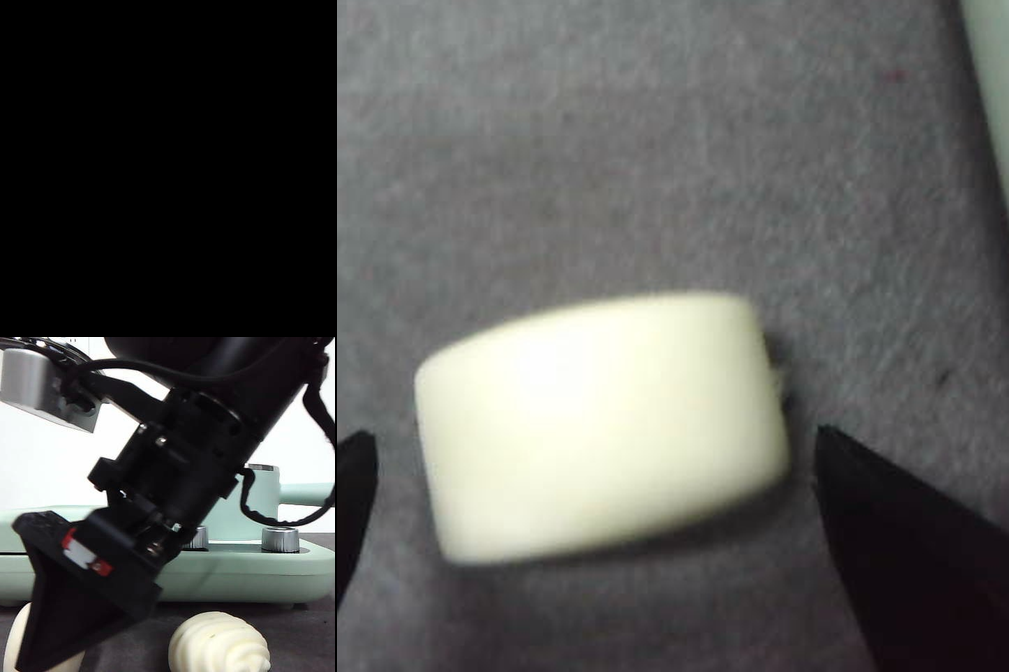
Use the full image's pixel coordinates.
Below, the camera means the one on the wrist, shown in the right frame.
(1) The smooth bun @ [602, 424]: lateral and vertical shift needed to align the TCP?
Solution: Right by 0.0 in and up by 0.4 in
